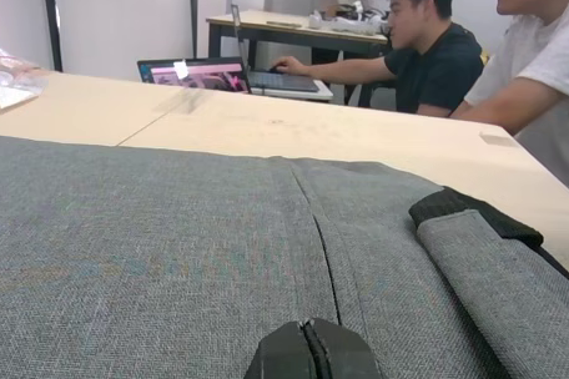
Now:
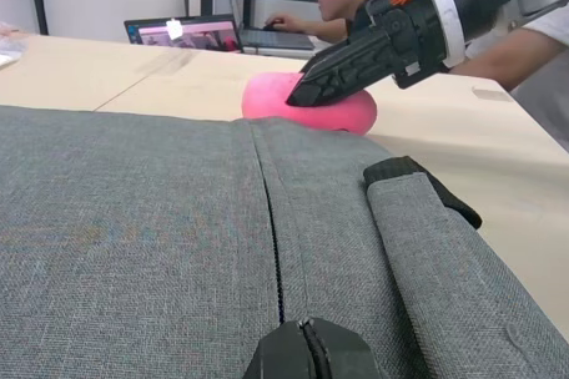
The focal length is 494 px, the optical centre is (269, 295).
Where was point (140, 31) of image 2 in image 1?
[152, 71]
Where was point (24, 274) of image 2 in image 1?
[85, 311]
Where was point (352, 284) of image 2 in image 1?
[411, 328]
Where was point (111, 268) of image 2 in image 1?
[170, 307]
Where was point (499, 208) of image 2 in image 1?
hidden
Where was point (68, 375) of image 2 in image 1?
out of view
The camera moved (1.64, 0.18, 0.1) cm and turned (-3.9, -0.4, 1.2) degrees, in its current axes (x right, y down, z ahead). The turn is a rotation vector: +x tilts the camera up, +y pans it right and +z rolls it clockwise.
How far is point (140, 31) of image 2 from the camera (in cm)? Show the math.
Match in image 1: (152, 71)
Lens distortion: small
Without the rotation = (152, 71) rotated by (3.9, 0.4, -1.2) degrees = (147, 32)
Disparity in x = 147 − 140 = 7 px, too small to triangulate
Depth ≈ 93.1 cm
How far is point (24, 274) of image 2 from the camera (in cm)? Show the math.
Match in image 1: (85, 311)
Lens distortion: small
Without the rotation = (85, 311) rotated by (3.9, 0.4, -1.2) degrees = (89, 281)
Disparity in x = 89 − 24 = 65 px
Pixels from centre = 89 − 269 = -180 px
Depth = (focal length × move right − pixels from centre × move ahead) ÷ disparity = (494 × 1.64 − (-180) × 0.1) ÷ 65 = (810.16 − (-18)) ÷ 65 = 828.16 ÷ 65 = 12.7 cm
